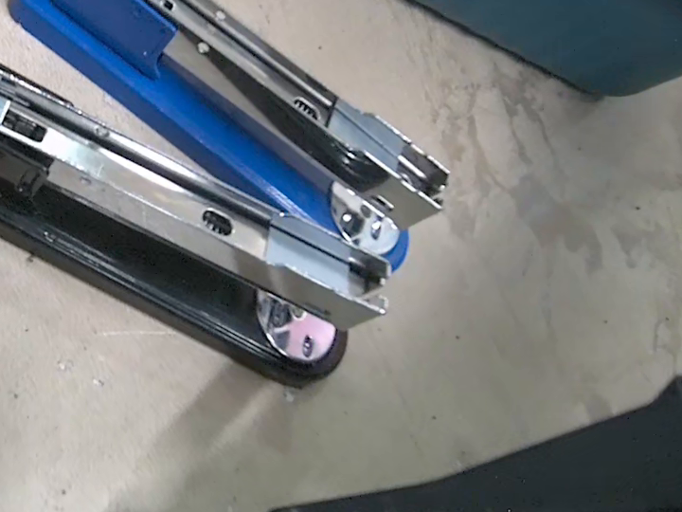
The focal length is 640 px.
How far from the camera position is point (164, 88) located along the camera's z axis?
194 mm

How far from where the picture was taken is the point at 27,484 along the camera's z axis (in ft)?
0.47

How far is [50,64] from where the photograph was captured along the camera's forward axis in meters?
0.18

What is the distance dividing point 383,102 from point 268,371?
123mm

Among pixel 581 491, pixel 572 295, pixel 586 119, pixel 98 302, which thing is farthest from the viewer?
pixel 586 119

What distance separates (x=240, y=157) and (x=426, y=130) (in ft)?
0.33

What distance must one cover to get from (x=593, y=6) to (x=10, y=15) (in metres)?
0.22

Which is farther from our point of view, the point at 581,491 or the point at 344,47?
the point at 344,47

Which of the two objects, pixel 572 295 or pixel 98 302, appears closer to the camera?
pixel 98 302

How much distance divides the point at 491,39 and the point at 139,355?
8.63 inches

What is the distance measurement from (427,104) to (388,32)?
0.03 meters

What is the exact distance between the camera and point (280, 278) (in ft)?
0.57

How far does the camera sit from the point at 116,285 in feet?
0.55

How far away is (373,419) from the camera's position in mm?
221

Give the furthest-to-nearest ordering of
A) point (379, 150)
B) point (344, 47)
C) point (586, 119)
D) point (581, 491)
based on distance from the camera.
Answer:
point (586, 119) > point (344, 47) > point (379, 150) > point (581, 491)

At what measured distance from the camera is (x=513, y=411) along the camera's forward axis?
0.865 feet

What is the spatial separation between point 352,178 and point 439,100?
0.315 feet

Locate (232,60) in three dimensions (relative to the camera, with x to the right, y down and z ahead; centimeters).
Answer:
(-3.1, -5.3, 18.6)

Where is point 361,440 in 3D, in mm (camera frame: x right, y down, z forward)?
(3, 53, 216)

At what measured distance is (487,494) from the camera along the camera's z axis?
0.14 metres

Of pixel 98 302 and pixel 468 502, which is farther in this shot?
pixel 98 302

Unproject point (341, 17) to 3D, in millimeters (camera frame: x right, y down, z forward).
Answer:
(-1, -90, 273)

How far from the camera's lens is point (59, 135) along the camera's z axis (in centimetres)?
14.6
